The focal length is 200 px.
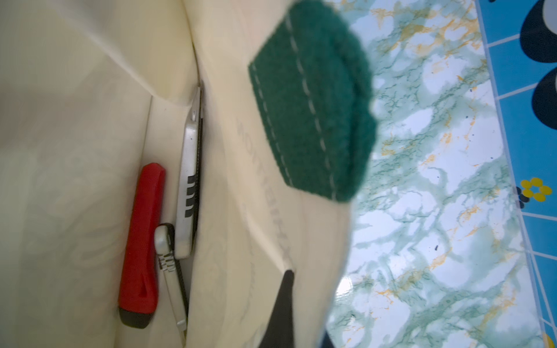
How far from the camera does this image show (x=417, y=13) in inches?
9.38

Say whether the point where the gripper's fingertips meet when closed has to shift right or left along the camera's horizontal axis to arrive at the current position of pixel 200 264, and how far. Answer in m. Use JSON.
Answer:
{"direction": "left", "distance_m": 0.090}

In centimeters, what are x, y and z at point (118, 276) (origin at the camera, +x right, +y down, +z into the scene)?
(-17.2, 10.0, 19.6)

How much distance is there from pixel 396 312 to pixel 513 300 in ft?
0.551

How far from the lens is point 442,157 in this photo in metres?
0.245

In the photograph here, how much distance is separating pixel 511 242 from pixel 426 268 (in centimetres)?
12.5

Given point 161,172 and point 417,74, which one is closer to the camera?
point 161,172

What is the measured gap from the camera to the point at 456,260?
24.9 centimetres

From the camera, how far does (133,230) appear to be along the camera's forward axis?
0.632 feet

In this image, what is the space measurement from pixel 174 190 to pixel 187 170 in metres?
0.028

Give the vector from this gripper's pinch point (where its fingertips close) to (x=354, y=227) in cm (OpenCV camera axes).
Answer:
(7.9, 1.4, 13.9)

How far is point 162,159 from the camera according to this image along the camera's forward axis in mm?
195

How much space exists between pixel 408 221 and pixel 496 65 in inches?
10.67

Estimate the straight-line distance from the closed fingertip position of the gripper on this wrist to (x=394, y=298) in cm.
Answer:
22.0

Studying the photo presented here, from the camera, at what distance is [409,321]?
24.4cm

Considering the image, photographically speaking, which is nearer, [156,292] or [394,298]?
[156,292]

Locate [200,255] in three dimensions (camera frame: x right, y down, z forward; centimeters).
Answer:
(-9.0, 8.1, 19.8)

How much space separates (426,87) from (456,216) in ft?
0.515

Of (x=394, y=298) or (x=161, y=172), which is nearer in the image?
(x=161, y=172)

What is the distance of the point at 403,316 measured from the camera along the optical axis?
0.799 ft

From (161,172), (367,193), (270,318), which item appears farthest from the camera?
(367,193)

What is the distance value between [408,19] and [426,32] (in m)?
0.027

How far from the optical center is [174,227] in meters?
0.200

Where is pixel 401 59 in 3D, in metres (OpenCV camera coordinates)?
(0.137, -0.126, 0.237)

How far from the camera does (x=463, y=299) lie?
0.825ft

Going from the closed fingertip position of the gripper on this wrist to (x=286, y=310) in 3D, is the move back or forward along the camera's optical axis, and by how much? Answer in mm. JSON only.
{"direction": "back", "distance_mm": 28}

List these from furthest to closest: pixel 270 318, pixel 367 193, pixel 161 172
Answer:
pixel 367 193 > pixel 161 172 > pixel 270 318
